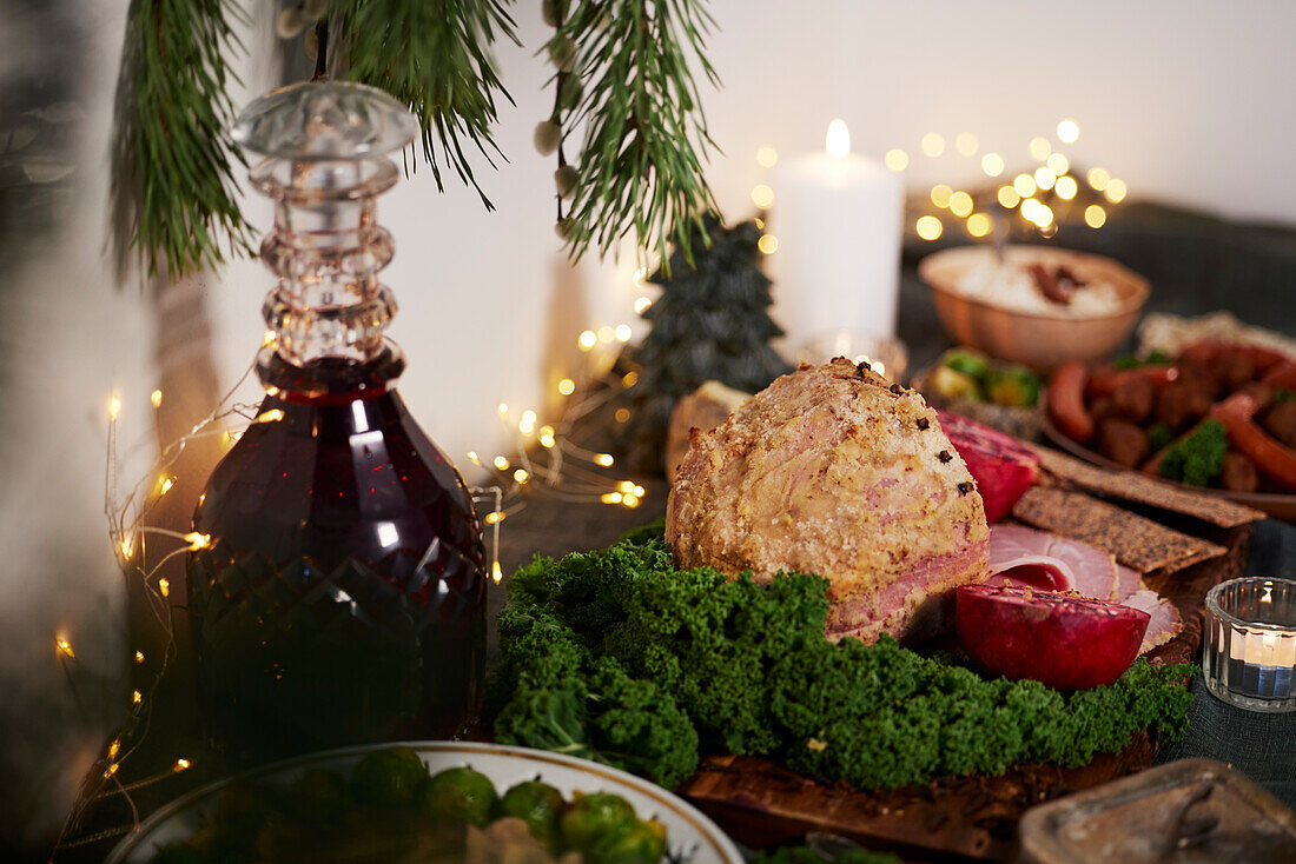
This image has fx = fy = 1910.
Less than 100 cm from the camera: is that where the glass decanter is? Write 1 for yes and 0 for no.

1

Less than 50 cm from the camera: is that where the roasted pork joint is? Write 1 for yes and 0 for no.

0

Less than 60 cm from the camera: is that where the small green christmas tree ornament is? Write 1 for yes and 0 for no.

0

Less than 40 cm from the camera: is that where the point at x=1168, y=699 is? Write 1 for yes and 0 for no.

0

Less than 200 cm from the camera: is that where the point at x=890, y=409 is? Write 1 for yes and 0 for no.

1

